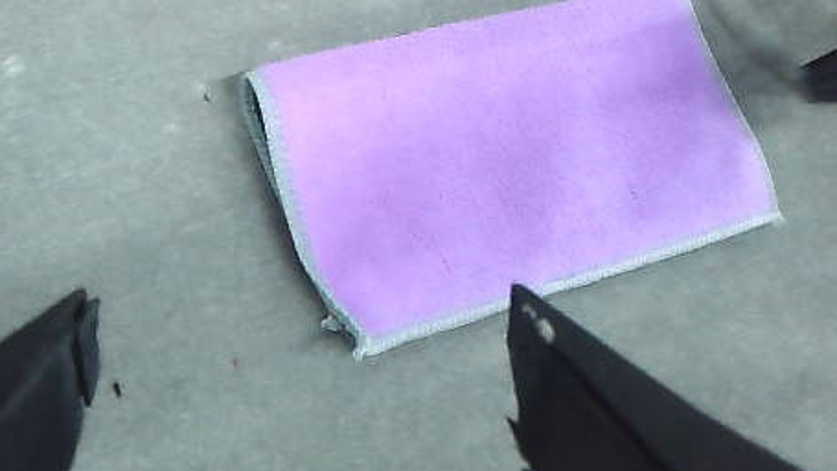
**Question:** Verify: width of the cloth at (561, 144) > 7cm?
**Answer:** Yes.

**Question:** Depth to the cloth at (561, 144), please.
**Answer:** 37.9cm.

